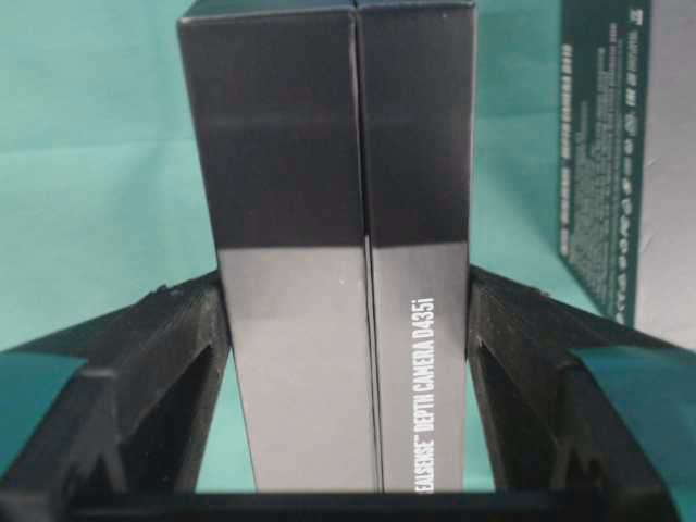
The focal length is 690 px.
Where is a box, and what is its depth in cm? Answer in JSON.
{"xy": [272, 73], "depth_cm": 12.2}
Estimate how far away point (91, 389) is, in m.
0.09
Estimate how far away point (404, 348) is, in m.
0.15
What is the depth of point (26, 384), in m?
0.09
